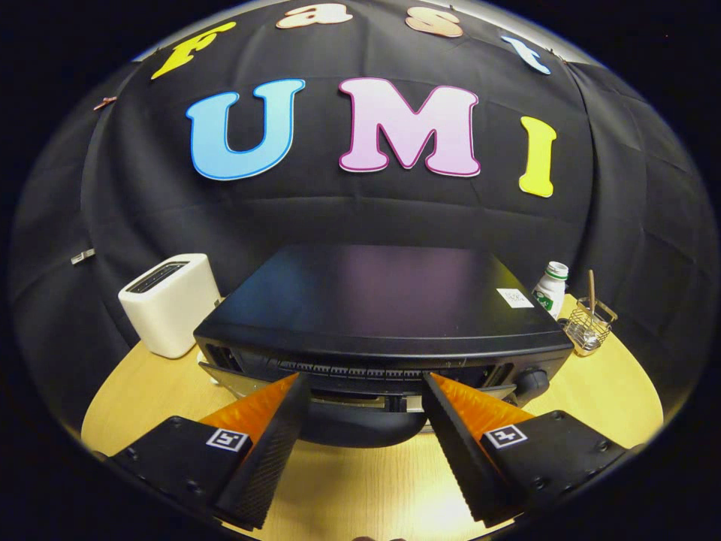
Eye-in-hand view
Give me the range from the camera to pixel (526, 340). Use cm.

Looks like 15.0 cm.

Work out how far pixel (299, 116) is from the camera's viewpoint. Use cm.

Around 46.5 cm.

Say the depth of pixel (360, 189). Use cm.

I'd say 56.8 cm.

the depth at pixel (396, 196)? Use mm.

The depth is 580 mm.

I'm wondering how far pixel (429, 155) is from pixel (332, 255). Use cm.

approx 43.0 cm

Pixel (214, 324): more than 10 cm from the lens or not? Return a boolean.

true

